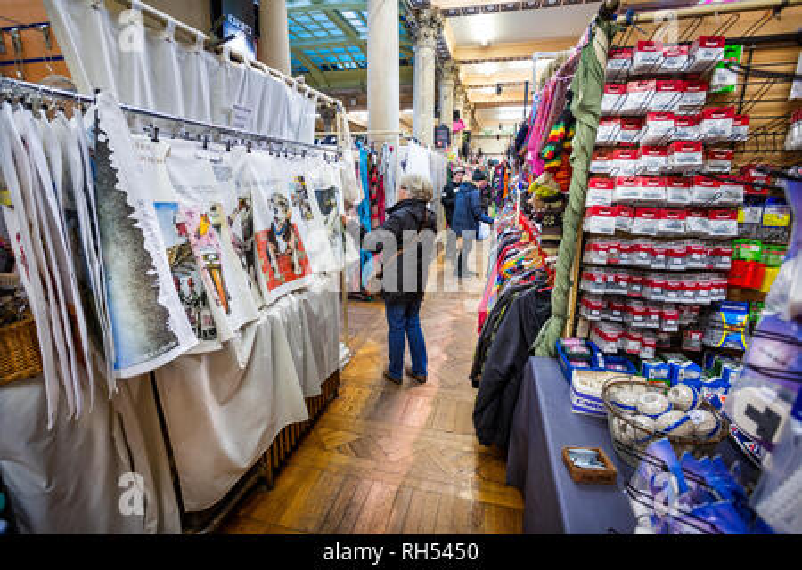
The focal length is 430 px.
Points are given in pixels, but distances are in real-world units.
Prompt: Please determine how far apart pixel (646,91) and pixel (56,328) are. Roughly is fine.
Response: 170 cm

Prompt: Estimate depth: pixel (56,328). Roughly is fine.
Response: 98 cm

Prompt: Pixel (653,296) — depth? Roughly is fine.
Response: 141 cm

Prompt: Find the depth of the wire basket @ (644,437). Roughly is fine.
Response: 104 cm

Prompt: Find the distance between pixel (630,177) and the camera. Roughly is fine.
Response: 134 cm

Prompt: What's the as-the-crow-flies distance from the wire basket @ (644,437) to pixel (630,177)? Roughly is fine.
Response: 78 cm

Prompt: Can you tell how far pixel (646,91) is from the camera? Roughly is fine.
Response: 129 cm

